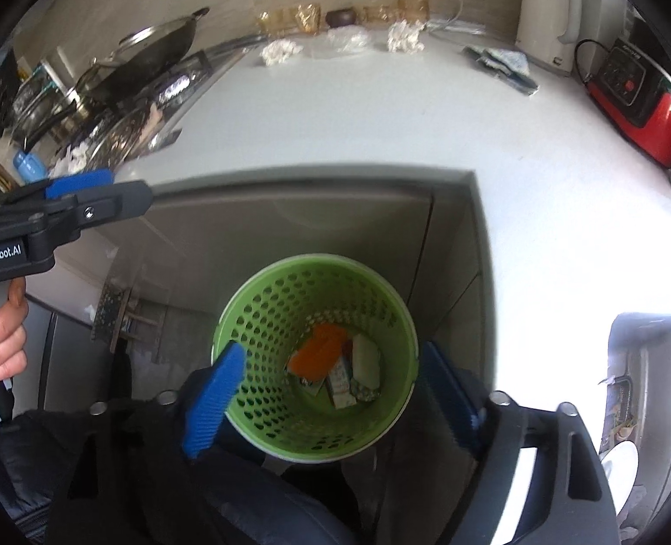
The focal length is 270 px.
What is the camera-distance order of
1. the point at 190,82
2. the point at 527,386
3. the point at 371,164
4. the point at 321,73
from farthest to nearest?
the point at 190,82 > the point at 321,73 > the point at 371,164 > the point at 527,386

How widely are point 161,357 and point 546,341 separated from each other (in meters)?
1.432

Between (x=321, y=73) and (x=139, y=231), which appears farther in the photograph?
(x=139, y=231)

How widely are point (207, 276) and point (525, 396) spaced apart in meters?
0.654

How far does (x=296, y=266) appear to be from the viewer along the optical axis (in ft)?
1.204

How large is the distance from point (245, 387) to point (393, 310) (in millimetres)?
244

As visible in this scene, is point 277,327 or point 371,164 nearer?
point 371,164

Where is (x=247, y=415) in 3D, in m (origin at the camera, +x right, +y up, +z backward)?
(-0.120, -0.196, -0.316)

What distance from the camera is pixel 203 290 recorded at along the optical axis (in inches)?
29.01

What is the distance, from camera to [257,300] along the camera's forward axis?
1.271 ft

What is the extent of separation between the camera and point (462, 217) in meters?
0.258

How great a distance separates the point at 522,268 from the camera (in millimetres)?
153

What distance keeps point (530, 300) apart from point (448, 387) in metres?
0.111

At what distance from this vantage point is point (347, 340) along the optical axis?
0.530 m

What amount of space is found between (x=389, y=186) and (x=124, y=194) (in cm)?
23.3

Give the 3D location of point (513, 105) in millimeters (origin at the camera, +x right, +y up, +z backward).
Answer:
(229, 215, -237)

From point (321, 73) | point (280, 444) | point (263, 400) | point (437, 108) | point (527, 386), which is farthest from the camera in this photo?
point (263, 400)

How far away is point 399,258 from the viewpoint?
0.378m

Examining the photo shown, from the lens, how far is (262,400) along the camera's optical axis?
0.381 meters

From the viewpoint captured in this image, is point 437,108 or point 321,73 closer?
point 437,108

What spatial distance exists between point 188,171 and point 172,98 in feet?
1.109

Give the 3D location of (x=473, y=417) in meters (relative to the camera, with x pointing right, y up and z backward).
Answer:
(0.042, -0.044, -0.065)

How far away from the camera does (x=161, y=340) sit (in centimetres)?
111.6
